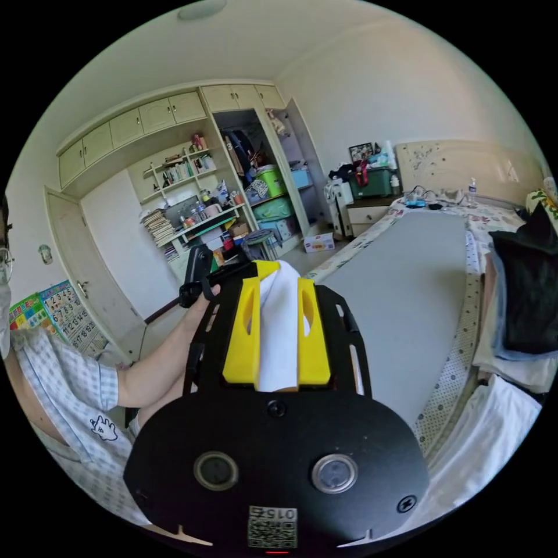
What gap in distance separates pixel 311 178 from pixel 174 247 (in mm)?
3375

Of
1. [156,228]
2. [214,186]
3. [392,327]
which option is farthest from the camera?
[214,186]

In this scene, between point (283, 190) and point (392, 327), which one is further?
point (283, 190)

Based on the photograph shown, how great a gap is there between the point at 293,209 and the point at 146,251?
3309mm

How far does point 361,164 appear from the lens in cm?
205.8

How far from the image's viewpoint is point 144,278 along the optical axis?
9.567 feet

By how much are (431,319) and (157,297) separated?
14.169ft

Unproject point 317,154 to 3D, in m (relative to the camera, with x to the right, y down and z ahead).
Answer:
(0.767, -2.917, 2.966)

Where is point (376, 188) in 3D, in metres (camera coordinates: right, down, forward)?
(1.508, -1.579, 2.156)

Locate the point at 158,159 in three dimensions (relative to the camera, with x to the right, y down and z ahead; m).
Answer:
(-2.681, -2.759, 2.365)

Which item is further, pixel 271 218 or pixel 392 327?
pixel 271 218

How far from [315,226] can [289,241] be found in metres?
0.778

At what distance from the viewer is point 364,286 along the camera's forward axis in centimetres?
73.4

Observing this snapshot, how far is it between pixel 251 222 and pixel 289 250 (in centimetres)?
104.4

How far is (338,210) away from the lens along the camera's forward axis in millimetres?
2710

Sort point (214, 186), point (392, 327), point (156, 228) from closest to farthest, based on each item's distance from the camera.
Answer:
1. point (392, 327)
2. point (156, 228)
3. point (214, 186)

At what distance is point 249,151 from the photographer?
2896mm

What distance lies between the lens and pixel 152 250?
287.5 cm

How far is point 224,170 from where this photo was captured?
2.712m

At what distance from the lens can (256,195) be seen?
9.632 ft

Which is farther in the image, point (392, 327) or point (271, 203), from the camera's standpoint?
point (271, 203)

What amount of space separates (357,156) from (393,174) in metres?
0.858

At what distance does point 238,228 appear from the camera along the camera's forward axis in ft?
9.859
